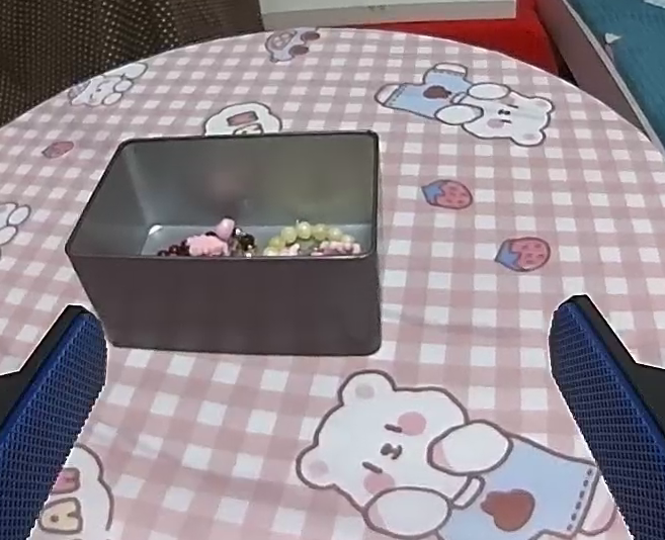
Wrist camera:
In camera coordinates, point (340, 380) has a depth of 29.7cm.
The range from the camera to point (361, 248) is 35.0cm.
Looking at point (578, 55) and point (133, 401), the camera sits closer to point (133, 401).
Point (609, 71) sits 106.3cm from the camera.
